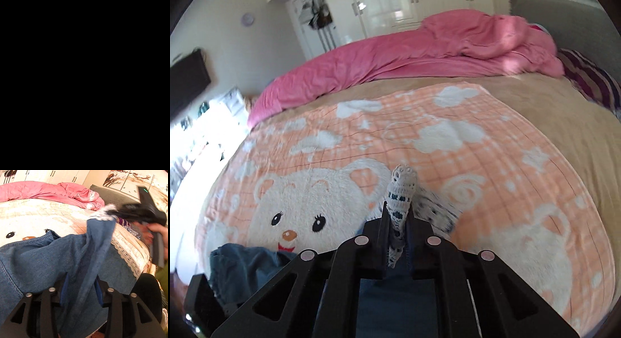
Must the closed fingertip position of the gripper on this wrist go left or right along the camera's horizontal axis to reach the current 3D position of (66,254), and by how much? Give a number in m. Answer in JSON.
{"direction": "left", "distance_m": 0.023}

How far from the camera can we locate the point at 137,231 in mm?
1048

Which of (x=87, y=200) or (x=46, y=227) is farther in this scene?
(x=87, y=200)

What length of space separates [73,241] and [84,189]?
1.006 meters

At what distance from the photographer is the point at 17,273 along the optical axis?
65 millimetres

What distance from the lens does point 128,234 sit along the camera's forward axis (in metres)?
0.744

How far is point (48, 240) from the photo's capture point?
0.129 m

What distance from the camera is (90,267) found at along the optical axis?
0.120 metres

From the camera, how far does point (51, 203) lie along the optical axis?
0.418 metres

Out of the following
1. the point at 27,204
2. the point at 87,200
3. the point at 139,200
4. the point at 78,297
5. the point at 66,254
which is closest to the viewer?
the point at 78,297

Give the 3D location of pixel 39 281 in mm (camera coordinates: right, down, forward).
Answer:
(-53, 33, 81)

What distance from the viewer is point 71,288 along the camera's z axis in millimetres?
107

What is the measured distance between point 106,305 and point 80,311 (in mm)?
51

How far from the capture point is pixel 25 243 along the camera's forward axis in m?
0.111

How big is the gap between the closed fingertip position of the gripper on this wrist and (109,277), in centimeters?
7.0

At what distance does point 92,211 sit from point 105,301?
0.995 metres

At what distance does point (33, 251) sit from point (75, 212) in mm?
431

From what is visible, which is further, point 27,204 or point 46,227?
point 27,204

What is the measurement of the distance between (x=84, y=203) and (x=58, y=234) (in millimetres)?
750

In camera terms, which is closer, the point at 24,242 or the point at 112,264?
the point at 24,242

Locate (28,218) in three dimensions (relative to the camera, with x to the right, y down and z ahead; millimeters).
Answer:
(-204, -134, 220)

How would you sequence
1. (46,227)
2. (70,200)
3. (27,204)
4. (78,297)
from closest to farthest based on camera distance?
(78,297) → (46,227) → (27,204) → (70,200)

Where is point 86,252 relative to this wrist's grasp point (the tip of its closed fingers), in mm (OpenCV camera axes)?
(10, -39, 7)

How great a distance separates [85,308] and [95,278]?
51 mm

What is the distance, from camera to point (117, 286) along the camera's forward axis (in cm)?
15.7

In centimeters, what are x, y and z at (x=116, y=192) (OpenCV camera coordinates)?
(75.1, -137.5, 127.1)

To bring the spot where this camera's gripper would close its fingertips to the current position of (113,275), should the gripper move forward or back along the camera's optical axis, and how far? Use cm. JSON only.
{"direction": "forward", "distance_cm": 4.3}
